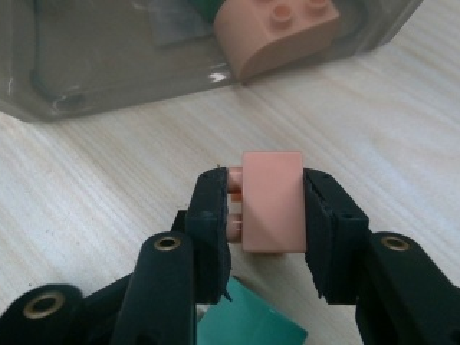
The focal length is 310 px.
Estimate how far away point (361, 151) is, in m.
0.139
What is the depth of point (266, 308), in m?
0.092
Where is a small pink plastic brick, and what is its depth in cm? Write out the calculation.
Pixel: (269, 224)
Edges: (266, 153), (266, 252)
Apparent span = 252 - 153 = 99 px
Actual span ~ 3.2 cm
Distance from the camera = focal length * actual span / apparent span = 310 * 3.2 / 99 = 10.0 cm
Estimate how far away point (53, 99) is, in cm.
14.9
